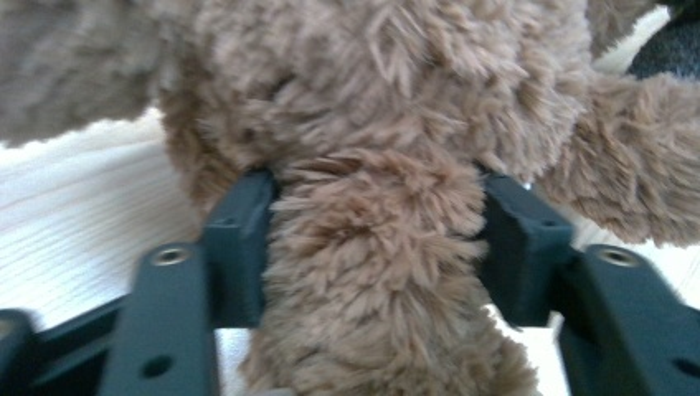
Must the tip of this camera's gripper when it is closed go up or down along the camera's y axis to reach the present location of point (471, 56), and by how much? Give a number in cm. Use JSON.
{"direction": "up", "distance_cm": 2.7}

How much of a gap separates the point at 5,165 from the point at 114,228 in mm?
53

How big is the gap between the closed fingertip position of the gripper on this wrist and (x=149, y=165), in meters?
0.10

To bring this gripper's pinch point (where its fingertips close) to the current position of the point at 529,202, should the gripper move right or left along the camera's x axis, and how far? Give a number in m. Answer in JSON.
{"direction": "right", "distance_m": 0.036}

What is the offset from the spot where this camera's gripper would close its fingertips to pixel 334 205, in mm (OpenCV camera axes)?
(-8, 6, -27)

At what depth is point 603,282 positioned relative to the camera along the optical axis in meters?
0.06

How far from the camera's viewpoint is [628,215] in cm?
17.1

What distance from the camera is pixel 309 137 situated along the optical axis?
83 mm

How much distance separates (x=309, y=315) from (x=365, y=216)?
0.03 meters

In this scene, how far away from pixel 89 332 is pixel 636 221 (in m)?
0.21

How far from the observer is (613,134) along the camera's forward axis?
0.539 ft

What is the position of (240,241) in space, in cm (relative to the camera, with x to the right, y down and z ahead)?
(-2.2, 0.9, 7.3)

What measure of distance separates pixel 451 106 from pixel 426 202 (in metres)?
0.02

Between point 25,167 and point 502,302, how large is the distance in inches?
7.19

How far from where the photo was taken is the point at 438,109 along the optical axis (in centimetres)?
8.3

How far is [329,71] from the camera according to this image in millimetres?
80

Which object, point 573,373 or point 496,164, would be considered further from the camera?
point 496,164

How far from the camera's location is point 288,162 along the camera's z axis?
0.288 feet

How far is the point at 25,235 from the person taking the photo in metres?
0.13

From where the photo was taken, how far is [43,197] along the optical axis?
0.14 metres

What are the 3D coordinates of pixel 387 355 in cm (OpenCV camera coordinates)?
(0.8, 3.4, 7.6)

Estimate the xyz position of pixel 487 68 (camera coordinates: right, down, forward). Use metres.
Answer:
(0.032, -0.030, 0.082)

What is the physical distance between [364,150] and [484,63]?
0.03m
